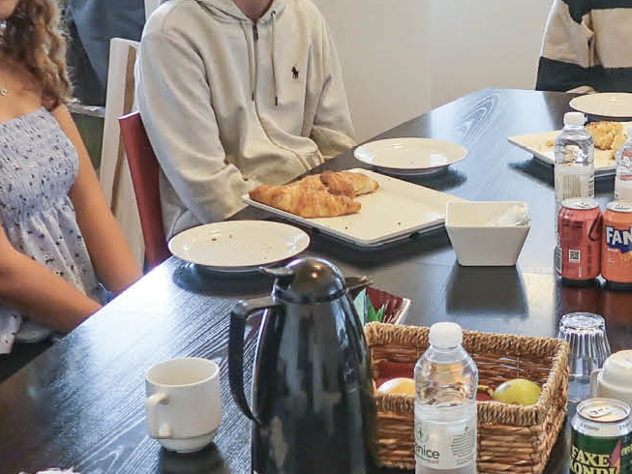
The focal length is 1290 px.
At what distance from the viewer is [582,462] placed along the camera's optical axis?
127cm

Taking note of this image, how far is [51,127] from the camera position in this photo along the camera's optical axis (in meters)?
2.46

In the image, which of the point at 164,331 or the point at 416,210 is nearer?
the point at 164,331

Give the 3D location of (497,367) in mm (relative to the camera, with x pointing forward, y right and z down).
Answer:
(1495, 212, 152)

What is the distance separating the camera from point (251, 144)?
292 cm

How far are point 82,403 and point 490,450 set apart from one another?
0.54 m

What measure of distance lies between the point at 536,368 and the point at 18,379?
67cm

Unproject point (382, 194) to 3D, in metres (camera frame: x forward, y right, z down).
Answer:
(2.45, 0.13, -0.08)

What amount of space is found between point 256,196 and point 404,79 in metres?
1.82

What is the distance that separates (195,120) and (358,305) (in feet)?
4.10

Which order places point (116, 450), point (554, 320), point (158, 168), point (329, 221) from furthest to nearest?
1. point (158, 168)
2. point (329, 221)
3. point (554, 320)
4. point (116, 450)

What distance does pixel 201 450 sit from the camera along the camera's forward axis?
4.94ft

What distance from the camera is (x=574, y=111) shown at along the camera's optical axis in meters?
3.06

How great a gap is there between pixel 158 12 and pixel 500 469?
1762mm

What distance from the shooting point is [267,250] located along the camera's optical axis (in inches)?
84.5

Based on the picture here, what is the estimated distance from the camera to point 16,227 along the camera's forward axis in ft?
7.93

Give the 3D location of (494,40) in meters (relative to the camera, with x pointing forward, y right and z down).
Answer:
(5.02, 0.70, -0.77)

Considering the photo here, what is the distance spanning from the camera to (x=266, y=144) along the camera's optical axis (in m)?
2.95

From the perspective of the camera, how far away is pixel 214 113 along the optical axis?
2.91 metres

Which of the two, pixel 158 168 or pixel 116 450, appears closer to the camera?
pixel 116 450

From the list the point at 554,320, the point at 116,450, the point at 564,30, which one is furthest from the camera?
the point at 564,30

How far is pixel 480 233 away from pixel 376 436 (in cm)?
73
